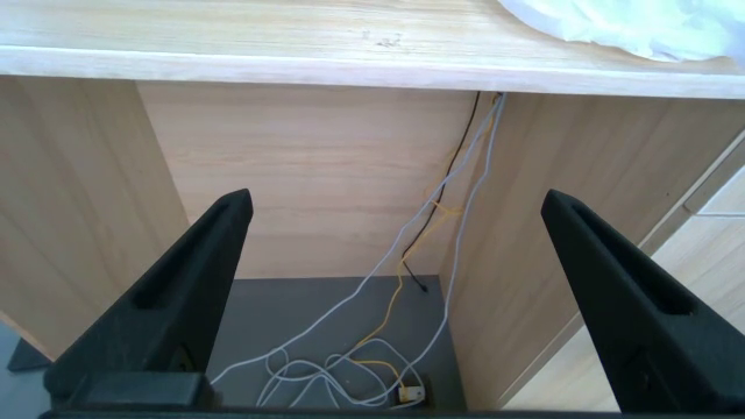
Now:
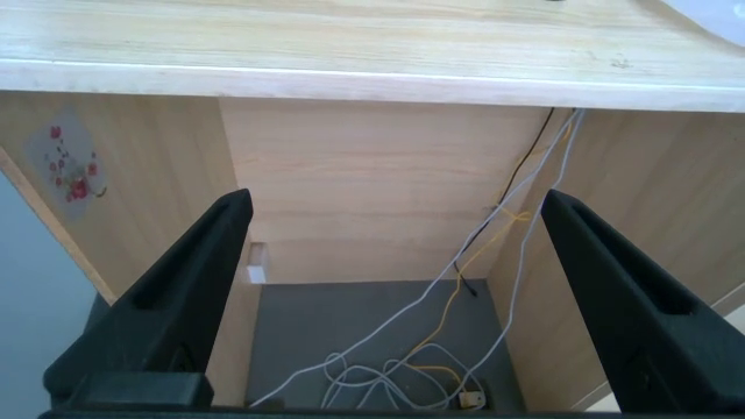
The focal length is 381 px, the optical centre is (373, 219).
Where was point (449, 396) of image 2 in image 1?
[387, 390]
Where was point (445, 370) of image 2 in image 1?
[385, 365]
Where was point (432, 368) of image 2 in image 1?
[373, 362]
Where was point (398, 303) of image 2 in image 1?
[346, 298]
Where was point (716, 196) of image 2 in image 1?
[600, 184]
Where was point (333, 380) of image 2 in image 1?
[273, 374]
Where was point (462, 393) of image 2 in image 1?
[401, 388]
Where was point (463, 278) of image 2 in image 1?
[411, 274]
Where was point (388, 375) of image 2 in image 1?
[328, 369]
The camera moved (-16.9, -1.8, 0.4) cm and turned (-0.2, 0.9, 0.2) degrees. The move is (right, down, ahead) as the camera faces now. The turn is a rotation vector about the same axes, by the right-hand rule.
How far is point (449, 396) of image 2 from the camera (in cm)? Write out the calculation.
Match in image 1: (387, 390)
Lens distortion: small
Corrected for the turn = (387, 390) rotated by (0.2, -0.9, -0.2) degrees = (382, 388)
Disparity in x = 382 - 449 = -67 px
Pixels from centre = 382 - 373 = 9 px
Depth = (focal length * move right - pixels from centre * move ahead) / disparity = (381 * (-16.9) - 9 * 0.4) / (-67) = (-6438.9 - 3.6) / (-67) = -6442.5 / (-67) = 96.2 cm
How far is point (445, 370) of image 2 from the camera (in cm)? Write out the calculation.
Match in image 1: (385, 365)
Lens distortion: small
Corrected for the turn = (385, 365) rotated by (0.2, -0.9, -0.2) degrees = (380, 363)
Disparity in x = 380 - 445 = -65 px
Pixels from centre = 380 - 373 = 7 px
Depth = (focal length * move right - pixels from centre * move ahead) / disparity = (381 * (-16.9) - 7 * 0.4) / (-65) = (-6438.9 - 2.8) / (-65) = -6441.7 / (-65) = 99.1 cm
